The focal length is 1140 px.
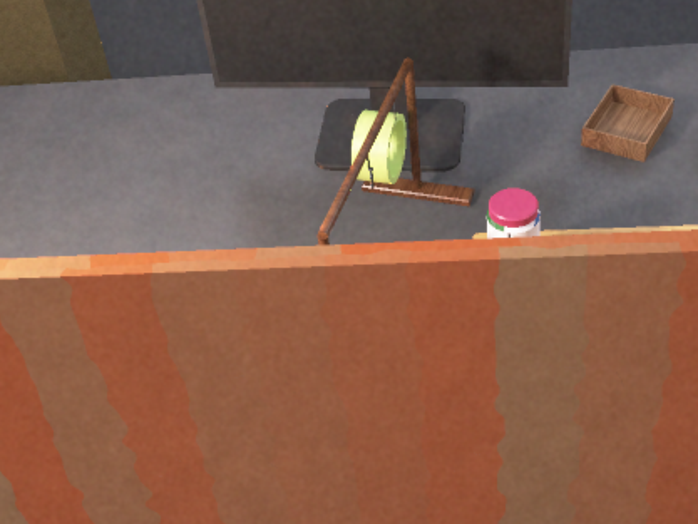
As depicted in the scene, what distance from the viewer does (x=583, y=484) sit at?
0.909 meters

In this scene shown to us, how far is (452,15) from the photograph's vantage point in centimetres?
158.1

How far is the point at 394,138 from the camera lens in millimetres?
1539

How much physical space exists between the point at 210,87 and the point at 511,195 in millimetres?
668

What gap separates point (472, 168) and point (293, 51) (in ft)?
1.028

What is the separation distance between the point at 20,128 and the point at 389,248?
4.135 feet

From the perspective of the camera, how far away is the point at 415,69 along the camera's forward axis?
5.420 ft

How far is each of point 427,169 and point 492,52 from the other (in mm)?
193

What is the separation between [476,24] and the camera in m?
1.586

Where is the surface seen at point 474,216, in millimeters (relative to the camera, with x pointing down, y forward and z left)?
(-63, 1601, -176)

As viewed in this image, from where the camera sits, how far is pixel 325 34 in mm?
1629

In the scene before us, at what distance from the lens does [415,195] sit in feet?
5.354

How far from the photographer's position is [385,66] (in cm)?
165.5

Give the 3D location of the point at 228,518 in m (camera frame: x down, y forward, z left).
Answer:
(0.218, 0.966, 0.103)
